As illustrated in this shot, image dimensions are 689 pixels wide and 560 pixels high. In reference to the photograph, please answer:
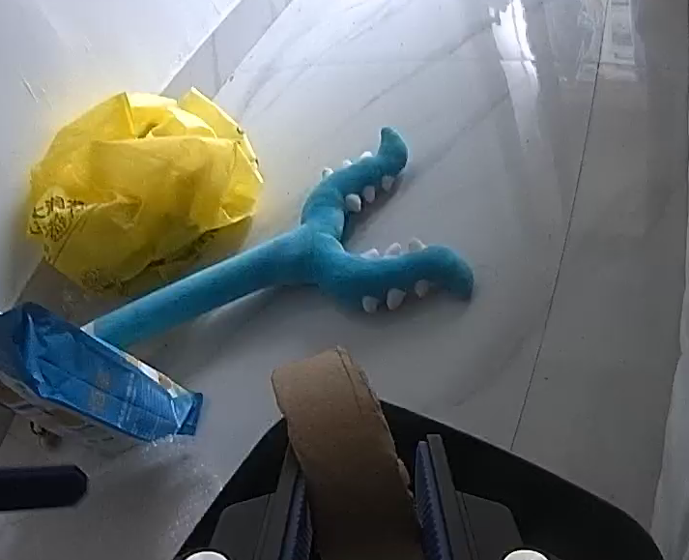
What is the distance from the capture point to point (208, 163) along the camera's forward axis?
0.761 meters

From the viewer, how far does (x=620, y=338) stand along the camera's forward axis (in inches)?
21.44

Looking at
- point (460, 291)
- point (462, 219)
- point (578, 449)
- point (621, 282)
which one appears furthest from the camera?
point (462, 219)

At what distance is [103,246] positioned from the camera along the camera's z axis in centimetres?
75.3

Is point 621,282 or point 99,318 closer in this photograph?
point 621,282

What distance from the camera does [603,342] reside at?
550 mm

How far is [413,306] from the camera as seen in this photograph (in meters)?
0.659

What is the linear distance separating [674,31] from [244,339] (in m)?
0.793

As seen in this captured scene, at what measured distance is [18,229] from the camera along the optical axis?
79.5 cm

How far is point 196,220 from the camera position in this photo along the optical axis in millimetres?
767

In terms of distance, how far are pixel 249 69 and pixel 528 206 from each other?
678mm

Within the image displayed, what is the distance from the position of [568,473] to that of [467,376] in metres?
0.145

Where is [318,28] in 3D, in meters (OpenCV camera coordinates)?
(-0.055, -0.505, 1.121)

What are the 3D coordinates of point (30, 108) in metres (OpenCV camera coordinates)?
(-0.470, -0.257, 0.774)

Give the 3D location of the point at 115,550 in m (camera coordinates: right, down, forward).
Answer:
(-0.268, 0.310, 0.601)

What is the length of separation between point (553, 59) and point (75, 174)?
2.371 feet

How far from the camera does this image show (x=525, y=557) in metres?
0.076

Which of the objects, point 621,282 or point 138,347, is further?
point 138,347

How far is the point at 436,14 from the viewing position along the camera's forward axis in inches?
39.53

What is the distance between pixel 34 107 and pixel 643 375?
87.3 cm

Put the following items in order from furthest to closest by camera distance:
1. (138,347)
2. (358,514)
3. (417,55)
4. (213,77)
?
(213,77), (417,55), (138,347), (358,514)

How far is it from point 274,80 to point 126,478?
0.733 meters

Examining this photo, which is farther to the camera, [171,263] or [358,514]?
[171,263]
